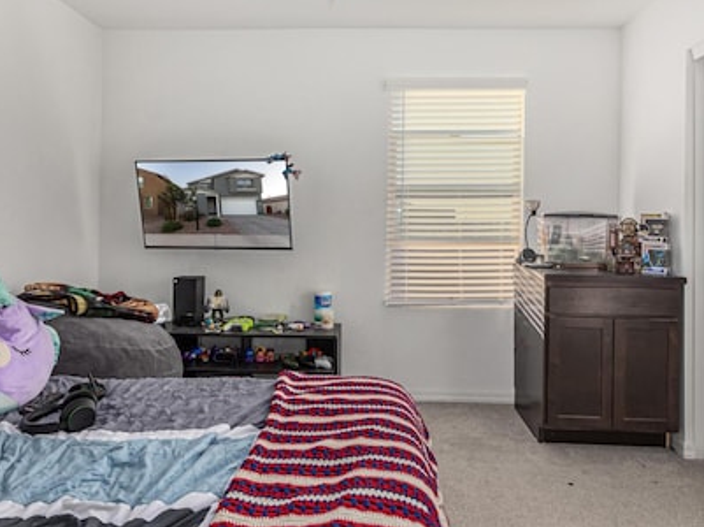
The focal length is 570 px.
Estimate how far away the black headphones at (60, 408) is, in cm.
172.7
